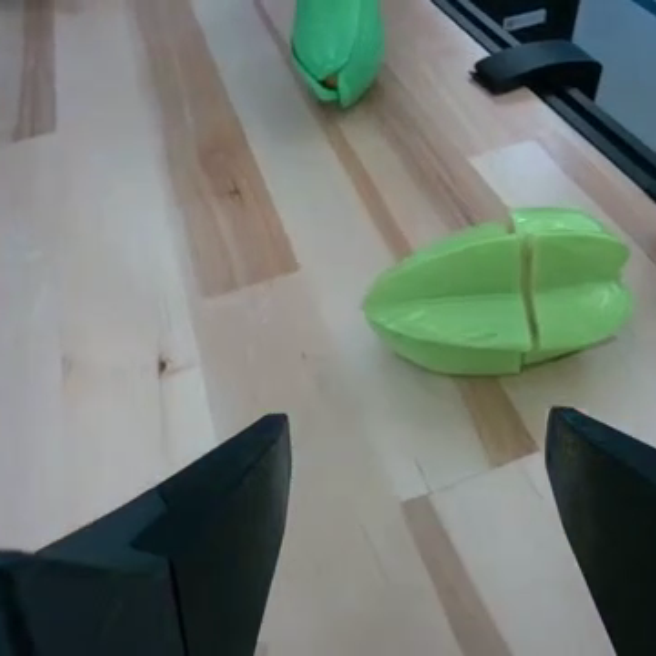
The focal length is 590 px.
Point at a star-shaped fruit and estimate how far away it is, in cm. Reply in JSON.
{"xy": [502, 301], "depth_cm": 17.1}
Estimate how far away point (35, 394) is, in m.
0.20
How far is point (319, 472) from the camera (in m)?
0.17
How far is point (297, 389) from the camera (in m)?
0.20
